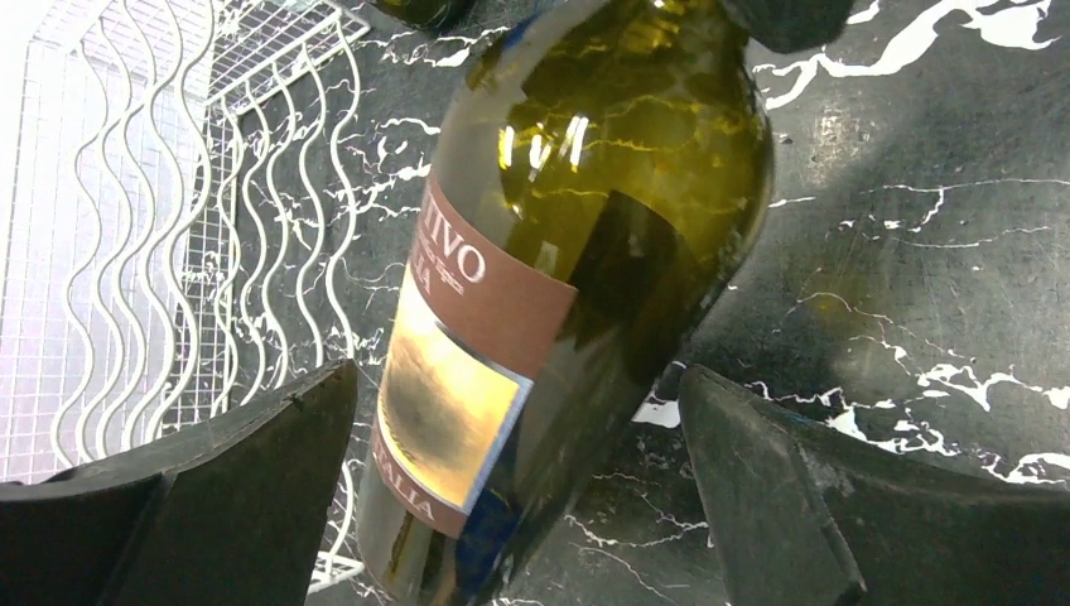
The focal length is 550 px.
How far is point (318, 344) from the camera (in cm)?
38.8
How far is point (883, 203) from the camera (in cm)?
19.0
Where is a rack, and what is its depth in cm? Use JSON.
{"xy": [165, 227], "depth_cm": 54.4}
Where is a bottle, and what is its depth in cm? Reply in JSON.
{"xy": [569, 253], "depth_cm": 9.8}
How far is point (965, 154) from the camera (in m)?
0.178
